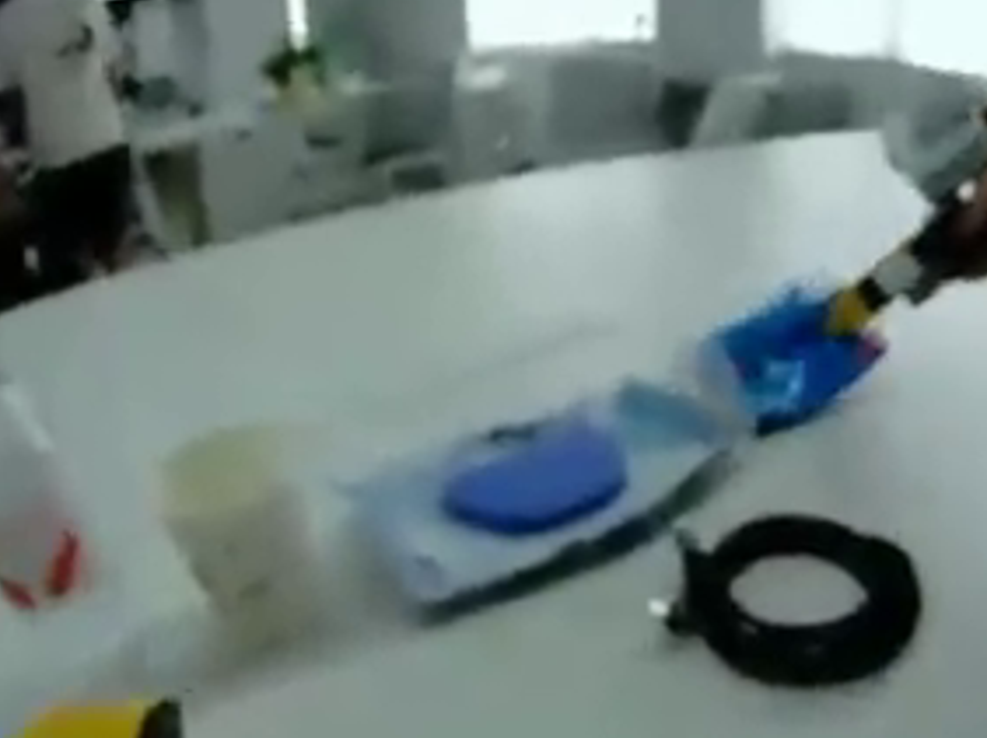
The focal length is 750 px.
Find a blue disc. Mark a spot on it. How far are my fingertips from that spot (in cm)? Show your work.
Where the fingertips would meet: at (592, 678), depth ≈ 12.4 cm
Blue disc: at (533, 480), depth ≈ 39.2 cm
Ahead = object depth − fingertip depth = 39.2 − 12.4 = 26.8 cm
Right of the fingertips ≈ -3.6 cm
Down from the fingertips ≈ -0.3 cm
Total distance = √(ahead² + right² + down²) = √(26.8² + (-3.6)² + (-0.3)²) = 27.0 cm
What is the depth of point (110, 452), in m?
0.44
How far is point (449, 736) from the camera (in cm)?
26.0
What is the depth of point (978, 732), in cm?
24.6
